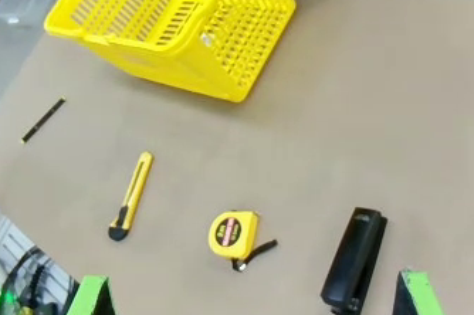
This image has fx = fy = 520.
Input: Which direction, right or left, would a camera pan that heads away from the black stapler?
Output: left
Input: If the aim is to nudge the round yellow tape measure so it ends up further from the black stapler, should the gripper contact the round yellow tape measure on its right or left side from the camera's perspective?
Output: right
